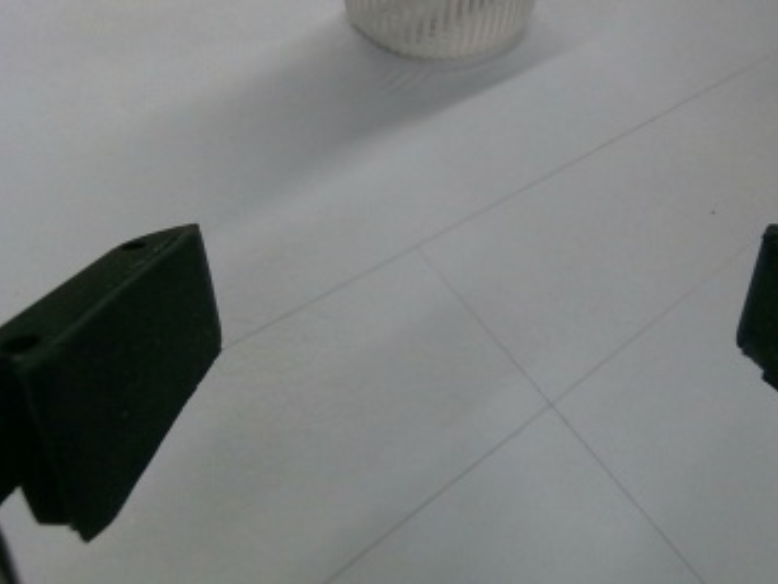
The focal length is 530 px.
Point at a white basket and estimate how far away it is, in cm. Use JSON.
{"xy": [441, 25], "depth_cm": 29.5}
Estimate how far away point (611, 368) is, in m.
0.225
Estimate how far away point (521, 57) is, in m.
0.333
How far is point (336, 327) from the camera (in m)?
0.220
